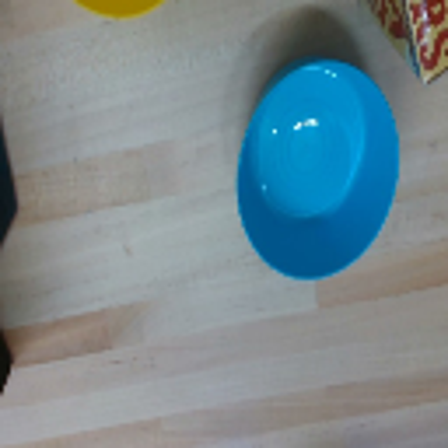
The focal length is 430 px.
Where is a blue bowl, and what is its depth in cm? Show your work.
Position in the image: (320, 166)
Edge pixels: (239, 169), (397, 169)
Size in pixels = 397 - 239 = 158 px
Real size: about 11.8 cm
Distance = focal length * real size / size in pixels = 430 * 11.8 / 158 = 32.1 cm
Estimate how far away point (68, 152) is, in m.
0.349
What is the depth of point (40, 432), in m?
0.463
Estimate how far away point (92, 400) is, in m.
0.447
